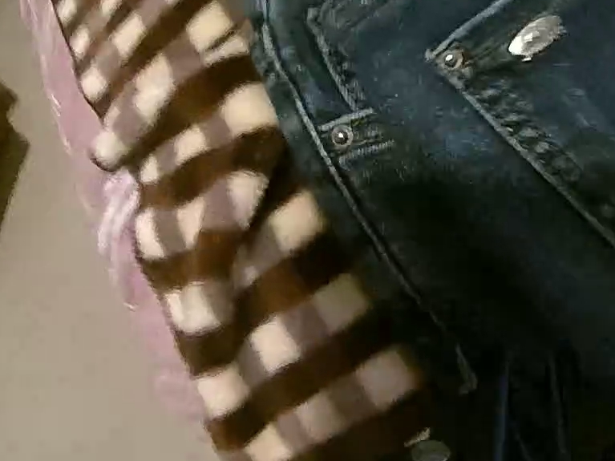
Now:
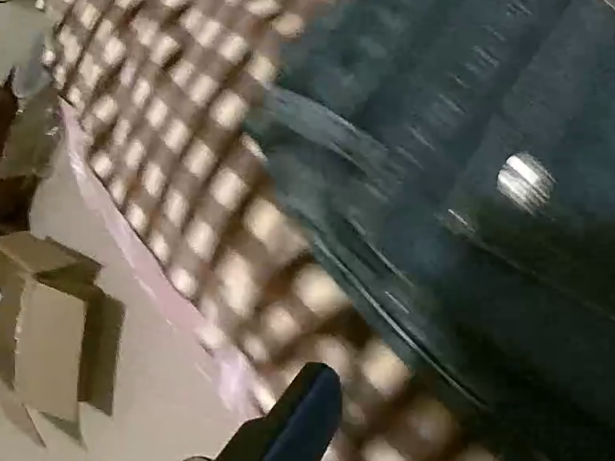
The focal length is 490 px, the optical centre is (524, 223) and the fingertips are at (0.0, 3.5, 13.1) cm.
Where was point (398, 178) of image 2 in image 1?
out of view
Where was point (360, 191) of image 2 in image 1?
out of view
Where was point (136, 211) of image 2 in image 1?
[69, 1]
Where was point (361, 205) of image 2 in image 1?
[337, 13]
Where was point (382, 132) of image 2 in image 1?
out of view
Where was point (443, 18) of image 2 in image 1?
out of view
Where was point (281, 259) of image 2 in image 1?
[213, 67]
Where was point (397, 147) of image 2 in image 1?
out of view
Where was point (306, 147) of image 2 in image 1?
out of view
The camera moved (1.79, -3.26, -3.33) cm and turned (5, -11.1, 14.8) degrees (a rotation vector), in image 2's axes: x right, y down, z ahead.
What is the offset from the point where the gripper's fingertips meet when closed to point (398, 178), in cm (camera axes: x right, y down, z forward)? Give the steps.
Match in image 1: out of view, so can't triangulate
Estimated depth ≈ 18.0 cm
Right of the camera ≈ -4.8 cm
Down from the camera ≈ -1.7 cm
Offset = (right, down, depth) - fingertips = (-4.8, -1.7, 18.0) - (0.0, 3.5, 13.1) = (-4.8, -5.2, 4.9) cm
Is that point where the fingertips would close? no
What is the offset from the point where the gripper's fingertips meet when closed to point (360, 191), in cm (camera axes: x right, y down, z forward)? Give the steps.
Match in image 1: out of view, so can't triangulate
Estimated depth ≈ 17.9 cm
Right of the camera ≈ -6.2 cm
Down from the camera ≈ -1.2 cm
Offset = (right, down, depth) - fingertips = (-6.2, -1.2, 17.9) - (0.0, 3.5, 13.1) = (-6.2, -4.7, 4.8) cm
Is that point where the fingertips would close? no
